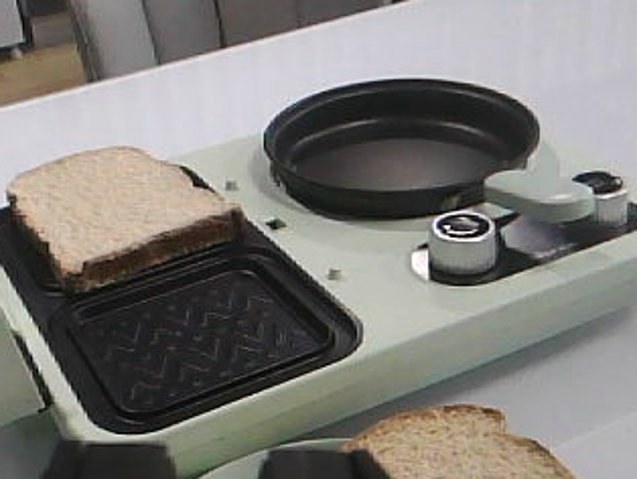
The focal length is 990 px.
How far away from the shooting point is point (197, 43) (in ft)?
4.867

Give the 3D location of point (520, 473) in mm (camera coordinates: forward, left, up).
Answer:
(419, -83, -97)

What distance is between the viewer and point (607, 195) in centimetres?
53.3

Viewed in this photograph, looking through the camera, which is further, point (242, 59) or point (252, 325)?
point (242, 59)

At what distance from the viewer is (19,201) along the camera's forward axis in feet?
1.874

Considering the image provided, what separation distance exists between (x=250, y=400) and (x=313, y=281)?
95 mm

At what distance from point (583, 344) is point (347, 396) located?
15.9cm

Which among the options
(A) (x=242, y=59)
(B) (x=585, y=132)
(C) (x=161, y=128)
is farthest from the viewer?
(A) (x=242, y=59)

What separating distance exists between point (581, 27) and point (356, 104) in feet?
1.297

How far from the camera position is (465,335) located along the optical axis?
1.588 feet

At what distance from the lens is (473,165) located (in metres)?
0.621

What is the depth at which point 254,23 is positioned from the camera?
1502 millimetres

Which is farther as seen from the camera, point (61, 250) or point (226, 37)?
point (226, 37)

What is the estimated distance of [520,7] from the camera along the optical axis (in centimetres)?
105.4

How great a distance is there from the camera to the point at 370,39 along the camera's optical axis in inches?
39.71

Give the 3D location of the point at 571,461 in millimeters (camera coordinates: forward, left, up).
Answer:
(477, -117, -104)

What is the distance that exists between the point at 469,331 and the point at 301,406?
0.093 metres

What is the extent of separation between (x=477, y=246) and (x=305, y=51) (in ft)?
1.752

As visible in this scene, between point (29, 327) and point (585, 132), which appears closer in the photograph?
point (29, 327)

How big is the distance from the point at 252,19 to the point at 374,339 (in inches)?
43.64

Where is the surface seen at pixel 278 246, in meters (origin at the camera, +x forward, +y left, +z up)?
(0.540, 0.021, -0.004)

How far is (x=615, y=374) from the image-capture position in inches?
20.90

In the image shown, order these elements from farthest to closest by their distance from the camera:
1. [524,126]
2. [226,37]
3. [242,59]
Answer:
[226,37], [242,59], [524,126]
